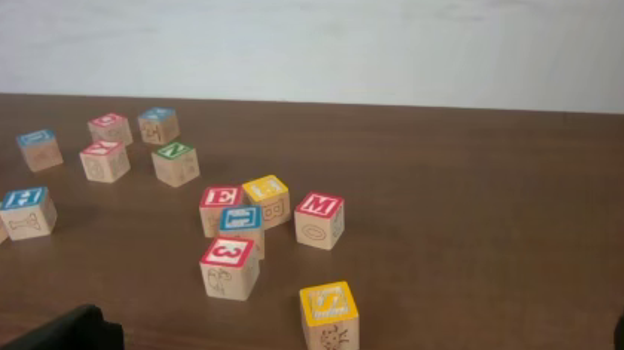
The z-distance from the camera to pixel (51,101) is 68.0 cm.
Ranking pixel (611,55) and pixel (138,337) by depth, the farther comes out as pixel (611,55).
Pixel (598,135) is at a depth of 52.7 cm.
